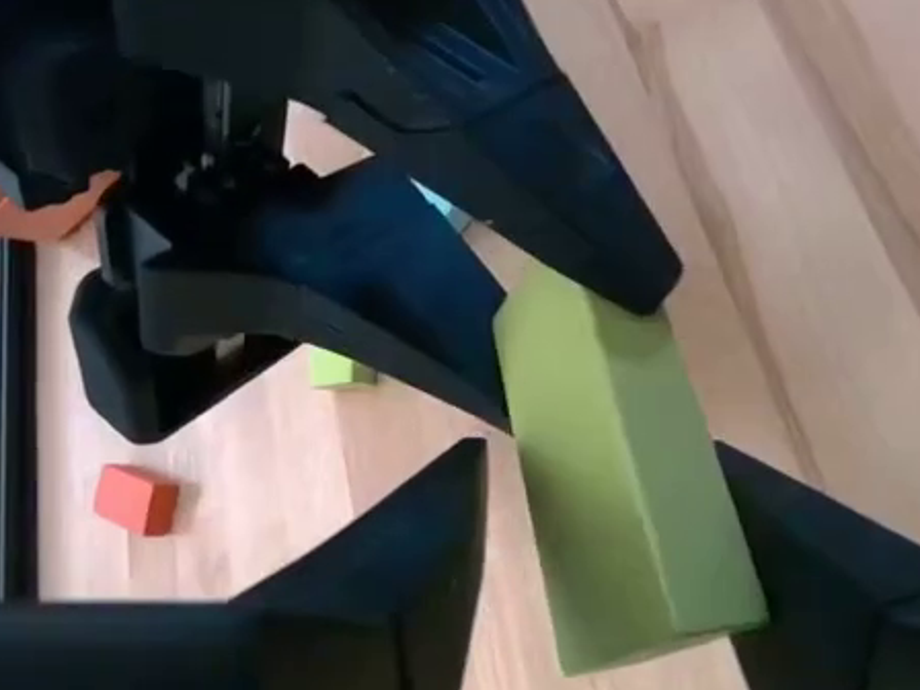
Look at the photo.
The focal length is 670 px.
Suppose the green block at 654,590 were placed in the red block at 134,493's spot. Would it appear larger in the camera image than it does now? No
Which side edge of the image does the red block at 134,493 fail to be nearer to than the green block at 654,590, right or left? Right
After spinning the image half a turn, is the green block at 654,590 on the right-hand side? No
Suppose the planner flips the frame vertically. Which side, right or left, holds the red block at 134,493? Left
